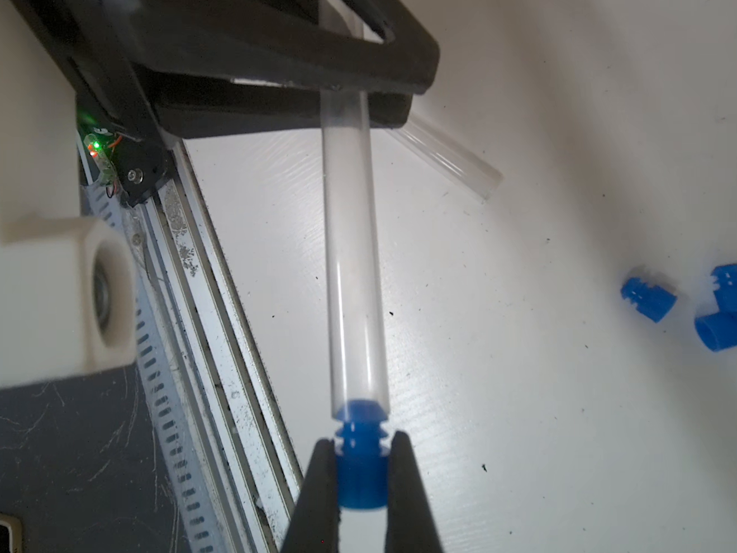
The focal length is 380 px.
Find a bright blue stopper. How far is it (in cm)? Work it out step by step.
Location: (359, 454)
Opposite edges: (336, 455), (388, 454)
Size in pixels = √((388 - 336)² + (455 - 454)²) = 52 px
Actual size ≈ 1.2 cm
Depth = focal length × actual size / size in pixels = 380 × 1.2 / 52 = 8.8 cm
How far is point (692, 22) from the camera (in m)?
0.19
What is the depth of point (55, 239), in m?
0.08
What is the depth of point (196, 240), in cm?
33.0
